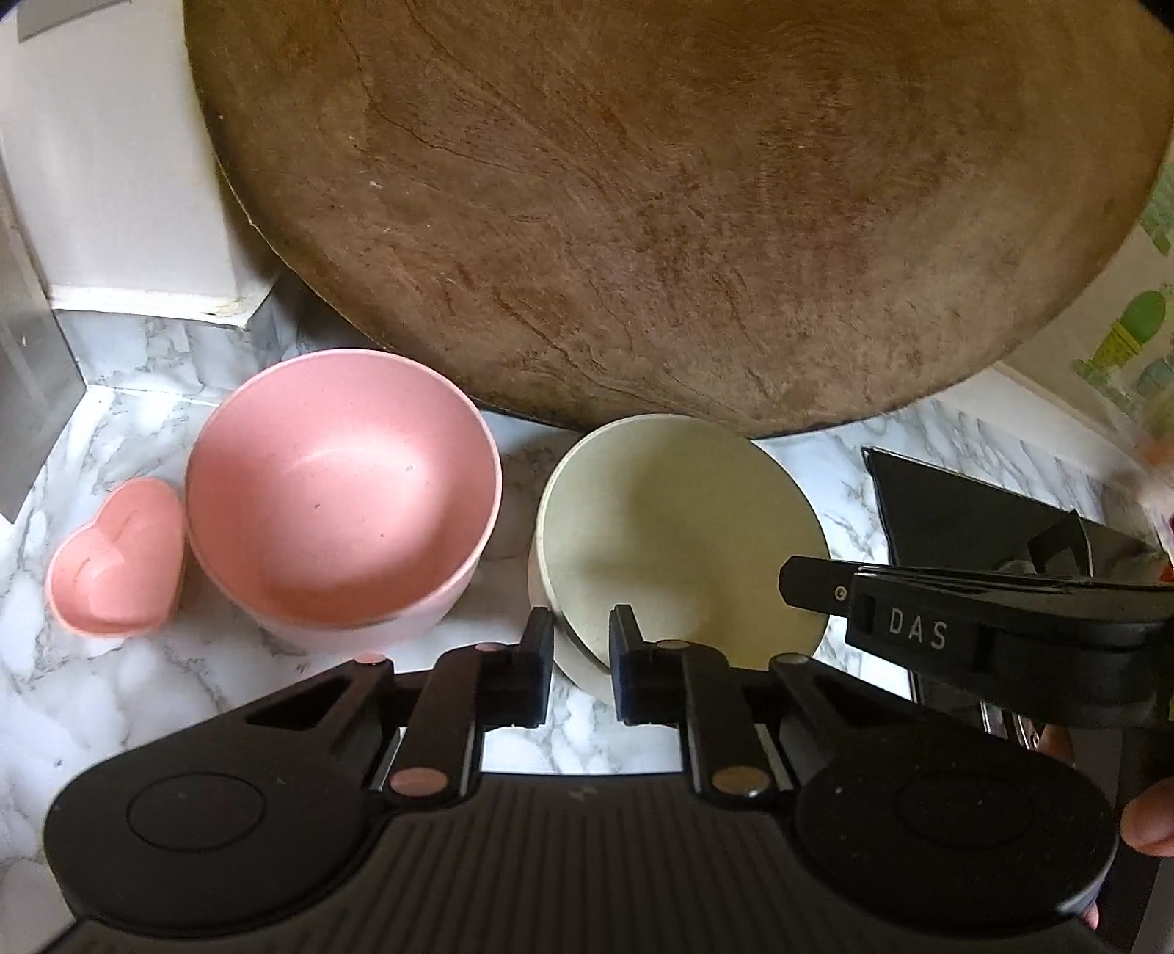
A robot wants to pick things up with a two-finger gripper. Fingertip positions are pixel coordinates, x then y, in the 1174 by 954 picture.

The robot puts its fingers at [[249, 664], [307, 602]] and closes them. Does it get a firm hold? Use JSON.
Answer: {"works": true}

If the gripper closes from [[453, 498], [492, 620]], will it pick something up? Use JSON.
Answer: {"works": false, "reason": "slips"}

